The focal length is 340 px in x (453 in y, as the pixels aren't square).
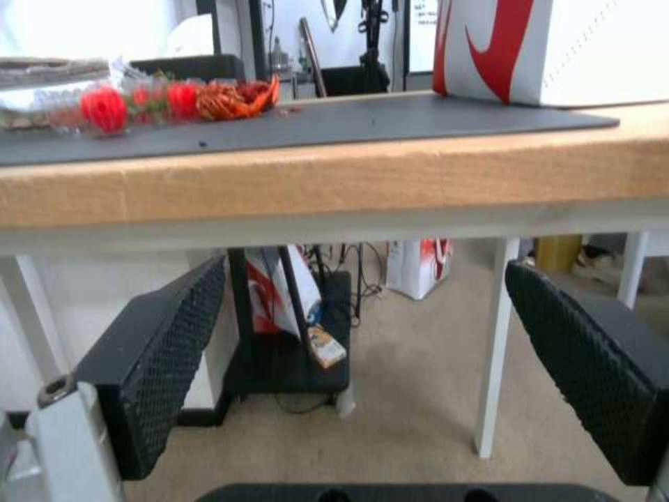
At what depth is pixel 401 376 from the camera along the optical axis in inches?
47.34

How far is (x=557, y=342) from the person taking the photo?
0.09 m

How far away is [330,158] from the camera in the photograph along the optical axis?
158mm

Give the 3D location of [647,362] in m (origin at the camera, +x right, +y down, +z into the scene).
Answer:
(0.065, 0.017, 0.070)

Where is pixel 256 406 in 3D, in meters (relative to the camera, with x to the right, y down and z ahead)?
(-0.266, 0.383, 1.119)

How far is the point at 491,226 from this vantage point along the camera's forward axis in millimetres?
167

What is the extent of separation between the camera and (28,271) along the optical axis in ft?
2.94

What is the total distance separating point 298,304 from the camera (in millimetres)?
1074

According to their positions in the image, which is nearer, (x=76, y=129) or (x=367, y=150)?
(x=367, y=150)

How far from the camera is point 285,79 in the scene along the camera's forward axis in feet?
5.80

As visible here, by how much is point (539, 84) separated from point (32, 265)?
47.01 inches

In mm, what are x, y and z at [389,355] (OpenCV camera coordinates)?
(204, 295, 1297)

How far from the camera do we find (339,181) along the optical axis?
0.16m

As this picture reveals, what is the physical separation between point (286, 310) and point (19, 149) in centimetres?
95.3

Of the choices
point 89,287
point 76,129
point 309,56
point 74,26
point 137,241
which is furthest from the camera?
point 309,56

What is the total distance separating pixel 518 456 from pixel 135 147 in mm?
1073

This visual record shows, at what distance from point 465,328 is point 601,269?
0.76m

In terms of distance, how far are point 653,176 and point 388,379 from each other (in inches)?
43.93

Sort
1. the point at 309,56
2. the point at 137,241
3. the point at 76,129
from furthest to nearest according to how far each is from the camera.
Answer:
the point at 309,56 > the point at 76,129 > the point at 137,241

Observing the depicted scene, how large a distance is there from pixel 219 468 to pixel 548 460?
914 millimetres

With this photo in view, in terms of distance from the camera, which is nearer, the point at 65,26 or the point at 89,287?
the point at 65,26

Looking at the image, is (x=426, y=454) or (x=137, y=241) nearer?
(x=137, y=241)

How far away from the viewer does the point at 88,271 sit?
92.2 cm
